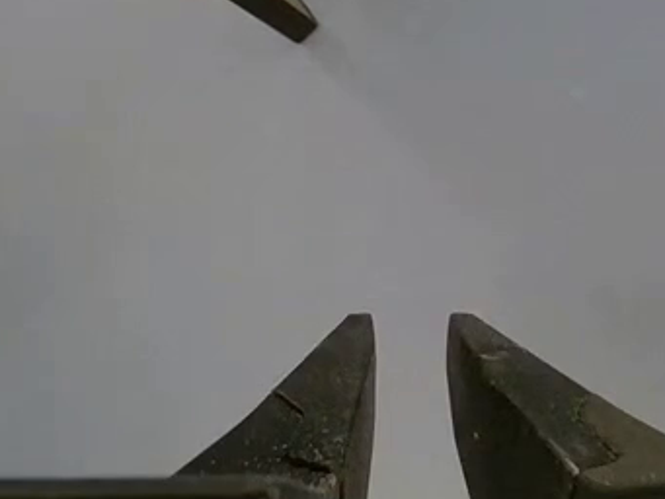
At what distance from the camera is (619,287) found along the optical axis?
0.627 feet

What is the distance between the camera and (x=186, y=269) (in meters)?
0.27

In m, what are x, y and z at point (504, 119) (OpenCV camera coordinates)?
(0.058, -0.043, 0.210)

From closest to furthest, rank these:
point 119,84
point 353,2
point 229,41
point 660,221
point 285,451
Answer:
point 285,451
point 660,221
point 353,2
point 229,41
point 119,84

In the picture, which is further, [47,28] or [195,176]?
[47,28]

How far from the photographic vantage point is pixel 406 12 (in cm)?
22.7

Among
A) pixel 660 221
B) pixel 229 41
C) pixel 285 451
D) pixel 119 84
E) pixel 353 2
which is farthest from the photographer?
pixel 119 84

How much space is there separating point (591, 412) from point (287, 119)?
0.20 meters

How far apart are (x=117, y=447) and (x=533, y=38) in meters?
0.24

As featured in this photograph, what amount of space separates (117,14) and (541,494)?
0.29 metres

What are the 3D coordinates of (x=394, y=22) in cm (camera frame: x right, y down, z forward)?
(2.3, -8.3, 23.0)

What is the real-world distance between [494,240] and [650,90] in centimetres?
6.6

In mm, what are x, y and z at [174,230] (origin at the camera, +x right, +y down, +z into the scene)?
(-67, -8, 277)

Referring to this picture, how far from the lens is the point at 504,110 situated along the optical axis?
0.688 feet

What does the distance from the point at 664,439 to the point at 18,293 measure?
324mm

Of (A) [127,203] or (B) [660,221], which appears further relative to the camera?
(A) [127,203]

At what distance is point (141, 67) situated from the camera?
28.9 centimetres

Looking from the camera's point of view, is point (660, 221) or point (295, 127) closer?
point (660, 221)

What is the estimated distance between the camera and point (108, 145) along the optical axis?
297 mm

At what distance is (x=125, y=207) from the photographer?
0.29m

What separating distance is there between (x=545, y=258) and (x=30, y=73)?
0.882ft

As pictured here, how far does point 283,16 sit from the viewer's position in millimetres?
234

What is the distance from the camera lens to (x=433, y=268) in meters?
0.22
